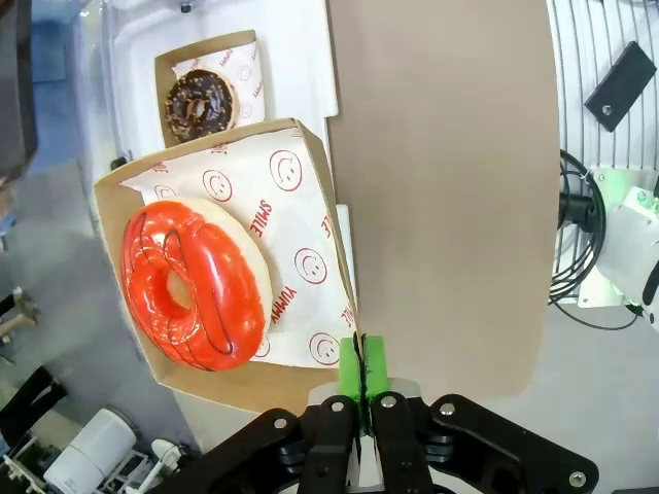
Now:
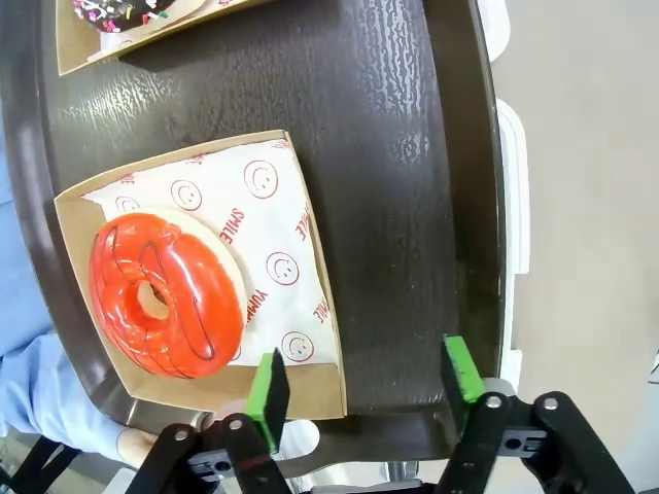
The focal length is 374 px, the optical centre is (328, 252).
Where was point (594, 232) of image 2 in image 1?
[424, 80]
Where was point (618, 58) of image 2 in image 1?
out of view
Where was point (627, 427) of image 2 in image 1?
[530, 350]
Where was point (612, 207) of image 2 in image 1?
[443, 55]
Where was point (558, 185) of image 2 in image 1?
[374, 34]
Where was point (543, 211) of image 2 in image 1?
[359, 59]
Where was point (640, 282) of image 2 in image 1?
[502, 144]
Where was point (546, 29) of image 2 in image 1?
out of view
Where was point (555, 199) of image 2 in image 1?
[371, 47]
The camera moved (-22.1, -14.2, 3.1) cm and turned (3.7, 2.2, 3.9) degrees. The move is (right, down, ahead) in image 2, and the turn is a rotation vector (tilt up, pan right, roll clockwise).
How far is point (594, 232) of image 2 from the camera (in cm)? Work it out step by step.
In image 1: (424, 80)
Lens distortion: too large to triangulate
Depth by eye ~ 34.2 cm
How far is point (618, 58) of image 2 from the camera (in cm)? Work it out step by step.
In image 1: out of view, so can't triangulate
Depth by eye ~ 27.2 cm
